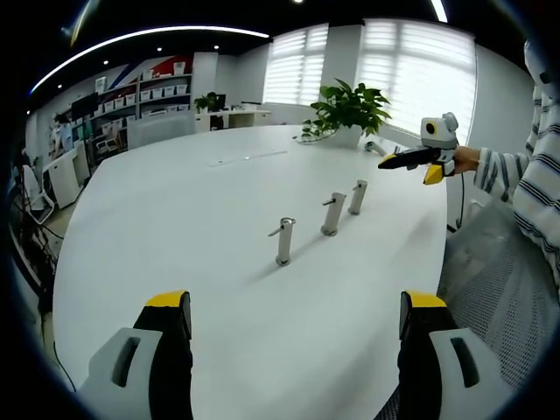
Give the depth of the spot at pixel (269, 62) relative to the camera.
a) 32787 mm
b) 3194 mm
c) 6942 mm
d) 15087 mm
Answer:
b
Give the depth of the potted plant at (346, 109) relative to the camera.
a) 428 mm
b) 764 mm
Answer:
b
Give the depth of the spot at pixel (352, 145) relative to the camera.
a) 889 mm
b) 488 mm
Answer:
a
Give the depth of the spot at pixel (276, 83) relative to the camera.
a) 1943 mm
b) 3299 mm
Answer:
b
